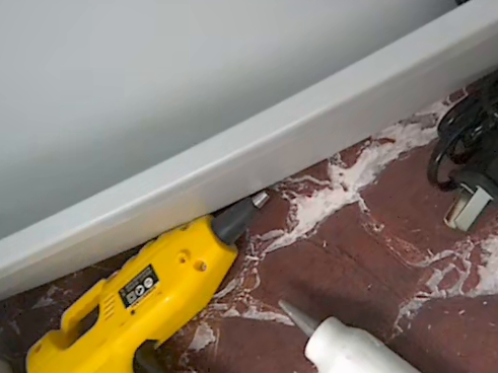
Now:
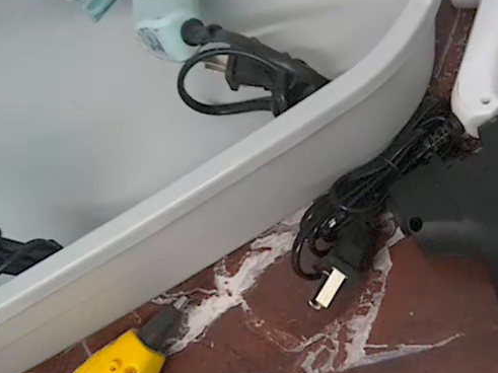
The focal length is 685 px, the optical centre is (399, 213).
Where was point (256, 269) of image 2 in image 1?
[376, 163]
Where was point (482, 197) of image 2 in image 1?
out of view
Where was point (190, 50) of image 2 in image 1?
out of view
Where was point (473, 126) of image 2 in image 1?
out of view
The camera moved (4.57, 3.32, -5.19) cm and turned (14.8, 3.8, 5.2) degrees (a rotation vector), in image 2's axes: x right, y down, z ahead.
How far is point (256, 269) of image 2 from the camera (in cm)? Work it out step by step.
Same point in image 1: (376, 163)
Lens distortion: small
Without the rotation = (376, 163) rotated by (-14.8, -3.8, -5.2) degrees = (333, 346)
Shift in x = 333 - 256 = 77 px
Pixels from centre = 333 - 399 = -66 px
Depth = (focal length * move right - pixels from centre * move ahead) / shift = (685 * 4.57 - (-66) * (-5.19)) / 77 = (3130.45 - 342.54) / 77 = 2787.91 / 77 = 36.2 cm
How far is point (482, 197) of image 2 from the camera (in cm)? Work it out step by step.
Same point in image 1: out of view, so can't triangulate
Depth by eye ~ 29.6 cm
